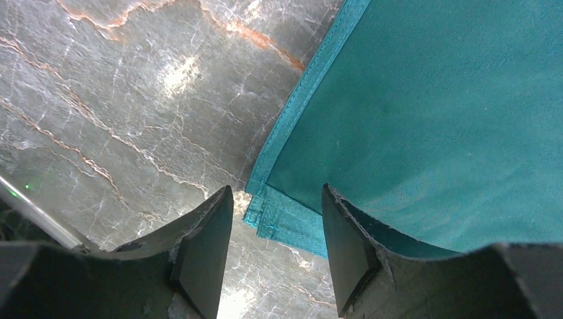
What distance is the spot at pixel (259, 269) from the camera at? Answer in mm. The distance between the lens and the spot at pixel (259, 269) is 180 millimetres.
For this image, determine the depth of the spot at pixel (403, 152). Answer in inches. From the lens, the spot at pixel (403, 152) is about 5.8 inches away.
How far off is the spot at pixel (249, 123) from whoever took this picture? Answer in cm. The depth of the spot at pixel (249, 123) is 14.6 centimetres.
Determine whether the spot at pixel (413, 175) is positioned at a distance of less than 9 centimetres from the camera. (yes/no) No
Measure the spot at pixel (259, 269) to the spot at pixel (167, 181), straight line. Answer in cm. Between the spot at pixel (259, 269) and the spot at pixel (167, 181), the distance is 7.8 centimetres.
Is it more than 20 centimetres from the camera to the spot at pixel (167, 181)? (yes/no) No
